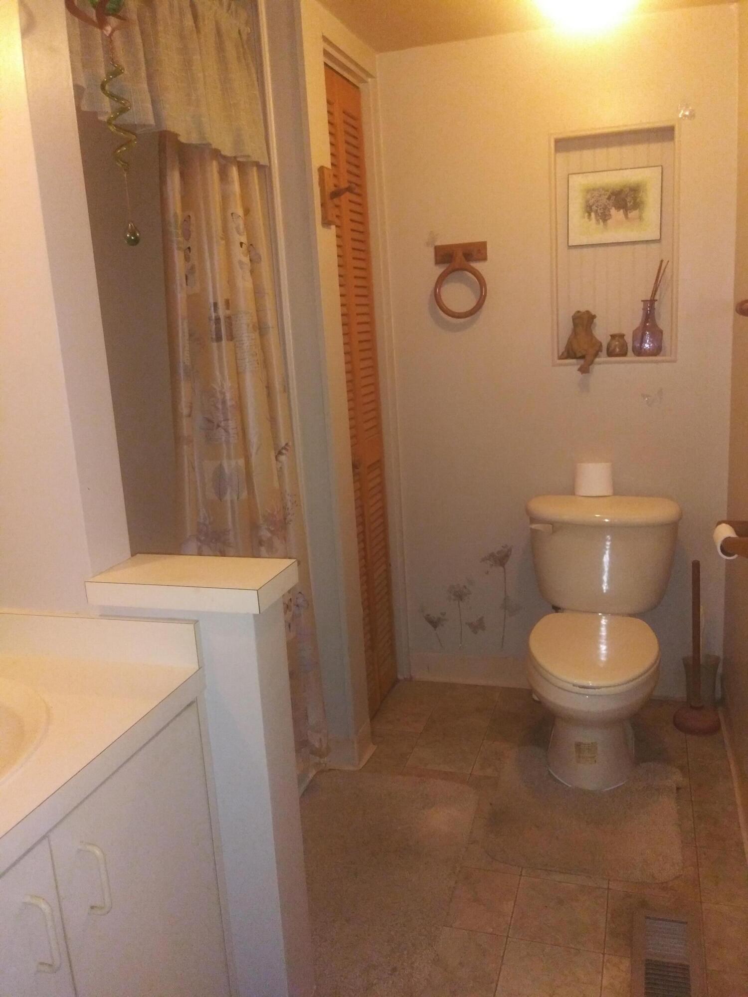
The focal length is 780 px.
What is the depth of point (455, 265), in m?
2.528
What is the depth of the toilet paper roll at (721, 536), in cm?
172.8
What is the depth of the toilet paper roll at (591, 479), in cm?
249.0
